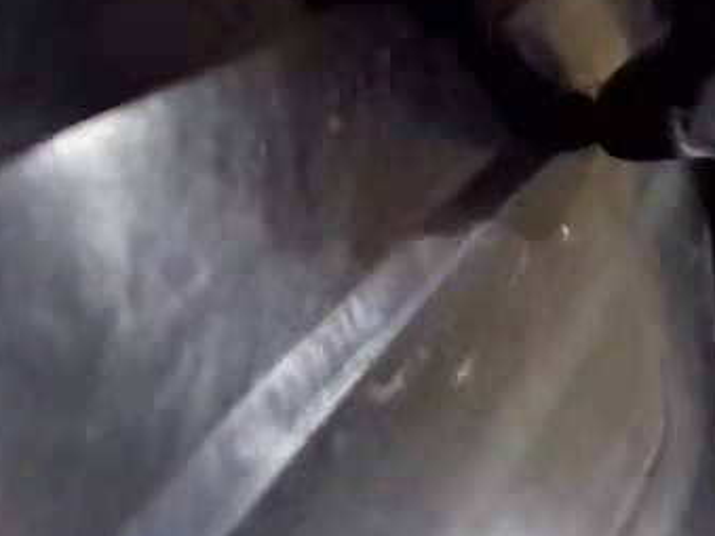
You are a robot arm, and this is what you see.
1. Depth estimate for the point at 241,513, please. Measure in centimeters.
6.5 centimetres
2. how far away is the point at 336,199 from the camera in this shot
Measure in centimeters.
7.1 centimetres
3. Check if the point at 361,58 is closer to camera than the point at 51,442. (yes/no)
no
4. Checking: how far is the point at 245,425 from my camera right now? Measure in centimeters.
6.5 centimetres
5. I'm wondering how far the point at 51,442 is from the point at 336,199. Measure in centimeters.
3.6 centimetres
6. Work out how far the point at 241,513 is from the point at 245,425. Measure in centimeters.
0.9 centimetres
